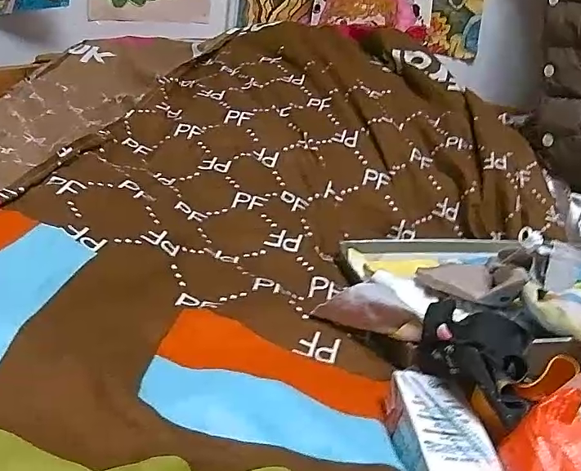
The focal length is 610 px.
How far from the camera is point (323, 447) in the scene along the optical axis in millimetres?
330

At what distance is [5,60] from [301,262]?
1.044 metres

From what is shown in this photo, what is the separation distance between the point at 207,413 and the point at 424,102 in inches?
27.78

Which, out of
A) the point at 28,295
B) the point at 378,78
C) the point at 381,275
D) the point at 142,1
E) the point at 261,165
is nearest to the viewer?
the point at 28,295

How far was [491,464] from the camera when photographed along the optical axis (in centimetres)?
32.5

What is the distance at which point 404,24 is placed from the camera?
1.300 meters

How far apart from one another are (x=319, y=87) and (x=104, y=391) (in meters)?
0.656

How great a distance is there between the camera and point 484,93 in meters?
1.354

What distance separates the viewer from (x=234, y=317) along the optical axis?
17.85 inches

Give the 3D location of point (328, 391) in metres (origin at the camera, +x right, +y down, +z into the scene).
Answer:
(0.026, 0.105, 0.403)

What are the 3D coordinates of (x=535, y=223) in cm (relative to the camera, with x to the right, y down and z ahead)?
(32.0, -2.8, 75.8)

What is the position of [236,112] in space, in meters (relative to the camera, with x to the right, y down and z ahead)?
(-0.067, -0.163, 0.789)

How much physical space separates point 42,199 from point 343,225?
0.371m

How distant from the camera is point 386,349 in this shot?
472 millimetres

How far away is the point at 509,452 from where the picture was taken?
32.9 centimetres

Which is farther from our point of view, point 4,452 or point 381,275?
point 381,275

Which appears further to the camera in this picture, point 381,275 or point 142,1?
point 142,1

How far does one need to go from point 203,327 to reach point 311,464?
0.149m

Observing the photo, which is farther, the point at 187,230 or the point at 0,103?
the point at 0,103

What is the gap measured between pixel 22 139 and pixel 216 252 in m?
0.328

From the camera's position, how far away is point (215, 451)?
0.296m

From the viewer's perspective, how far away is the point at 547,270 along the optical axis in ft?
1.684

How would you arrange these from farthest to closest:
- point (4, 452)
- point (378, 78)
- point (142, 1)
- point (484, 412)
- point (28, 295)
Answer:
point (142, 1) > point (378, 78) > point (484, 412) > point (28, 295) > point (4, 452)
